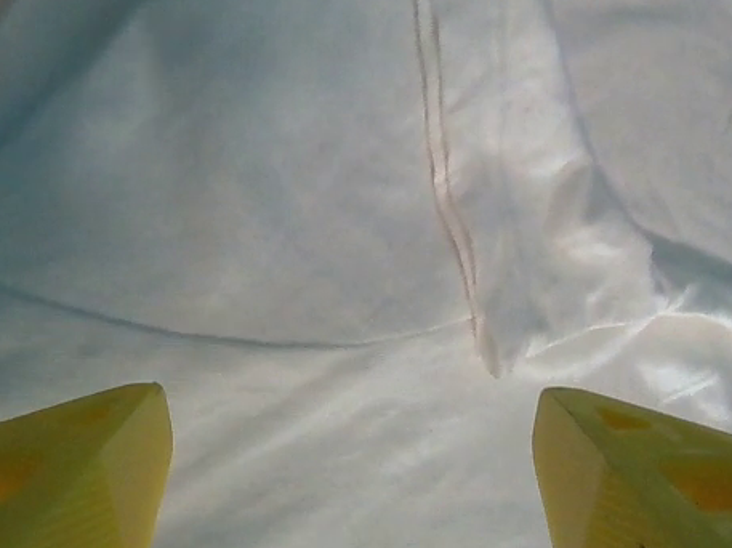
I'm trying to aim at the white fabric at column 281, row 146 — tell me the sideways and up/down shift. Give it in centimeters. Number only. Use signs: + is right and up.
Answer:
-1.8, +1.2
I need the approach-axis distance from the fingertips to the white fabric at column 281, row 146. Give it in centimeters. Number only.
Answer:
7.6
